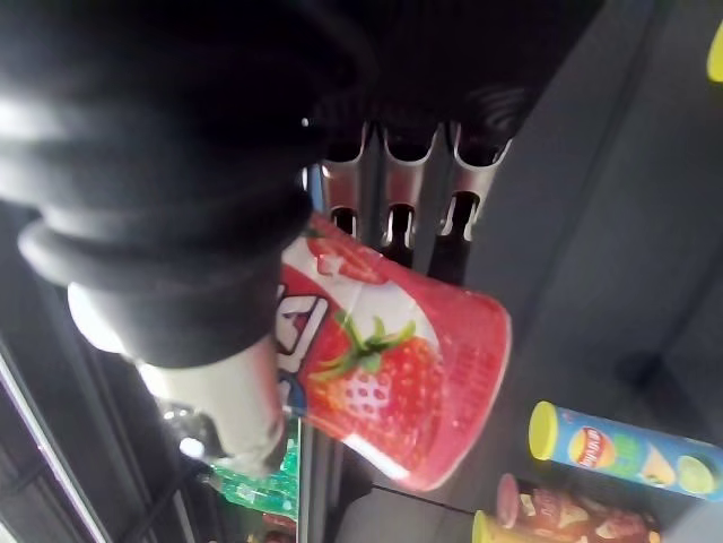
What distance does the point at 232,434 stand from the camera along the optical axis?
72 mm

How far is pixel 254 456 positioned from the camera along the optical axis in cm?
7.7

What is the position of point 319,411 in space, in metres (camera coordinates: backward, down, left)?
(-0.091, 0.034, 0.009)

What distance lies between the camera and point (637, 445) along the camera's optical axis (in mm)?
360

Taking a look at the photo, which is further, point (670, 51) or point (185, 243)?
point (670, 51)

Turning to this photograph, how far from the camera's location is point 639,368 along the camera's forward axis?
0.51 meters

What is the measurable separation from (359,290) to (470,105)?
5.2 cm

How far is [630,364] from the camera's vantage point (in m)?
0.52

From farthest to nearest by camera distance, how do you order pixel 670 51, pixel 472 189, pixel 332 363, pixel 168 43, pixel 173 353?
pixel 670 51, pixel 472 189, pixel 332 363, pixel 173 353, pixel 168 43

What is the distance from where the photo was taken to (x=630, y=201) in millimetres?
416

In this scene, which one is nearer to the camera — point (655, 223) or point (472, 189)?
point (472, 189)

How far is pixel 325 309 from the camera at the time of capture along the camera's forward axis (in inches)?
3.63

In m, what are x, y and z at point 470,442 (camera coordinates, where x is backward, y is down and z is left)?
(-0.090, 0.042, -0.031)

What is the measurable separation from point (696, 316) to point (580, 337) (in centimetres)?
13.7

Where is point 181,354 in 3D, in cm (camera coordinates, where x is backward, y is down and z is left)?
(-6.1, 1.2, 3.0)

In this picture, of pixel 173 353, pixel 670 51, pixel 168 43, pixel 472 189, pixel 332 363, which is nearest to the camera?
pixel 168 43

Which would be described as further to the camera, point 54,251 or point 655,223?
point 655,223

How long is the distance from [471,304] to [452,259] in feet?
0.12

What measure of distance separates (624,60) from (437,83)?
17.60 inches

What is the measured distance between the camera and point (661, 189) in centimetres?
39.7

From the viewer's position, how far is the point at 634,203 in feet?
1.36

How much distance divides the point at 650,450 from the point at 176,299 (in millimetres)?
488

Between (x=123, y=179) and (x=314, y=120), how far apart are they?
3.1 centimetres
